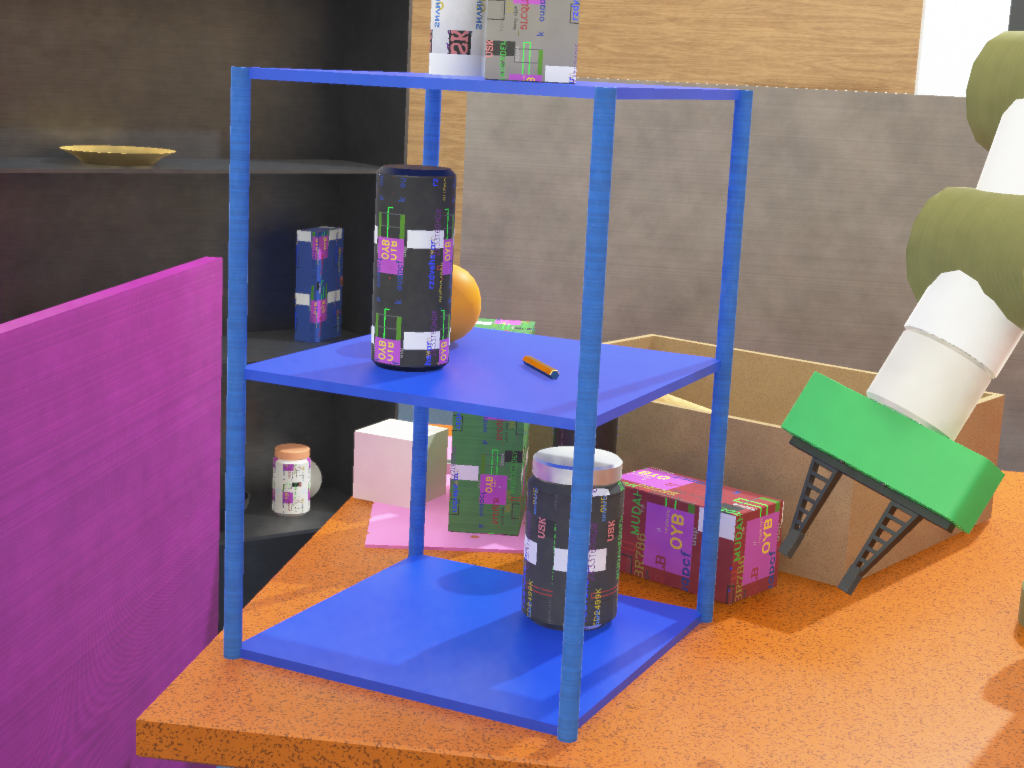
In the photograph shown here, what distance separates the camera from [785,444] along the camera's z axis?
1.30m

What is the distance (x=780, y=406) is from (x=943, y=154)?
475 millimetres

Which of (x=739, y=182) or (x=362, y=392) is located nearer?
(x=362, y=392)

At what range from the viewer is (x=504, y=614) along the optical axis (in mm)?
1171

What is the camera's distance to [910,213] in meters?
1.93

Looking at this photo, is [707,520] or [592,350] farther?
[707,520]

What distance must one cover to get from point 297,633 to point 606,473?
24.4 centimetres

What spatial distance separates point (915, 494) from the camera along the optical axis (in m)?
0.98

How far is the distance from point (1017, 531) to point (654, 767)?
670 millimetres

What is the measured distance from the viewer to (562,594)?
1.13 meters

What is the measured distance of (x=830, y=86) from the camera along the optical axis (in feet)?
14.83

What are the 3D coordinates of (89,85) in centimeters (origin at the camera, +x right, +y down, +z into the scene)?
(-62.9, -44.5, 236.4)

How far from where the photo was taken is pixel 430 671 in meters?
1.05

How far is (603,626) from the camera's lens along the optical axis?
1.16 meters

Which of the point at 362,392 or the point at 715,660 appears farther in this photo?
the point at 715,660

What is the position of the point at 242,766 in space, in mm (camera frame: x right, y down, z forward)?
(-165, 235, 973)

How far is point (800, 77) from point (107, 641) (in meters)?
3.40
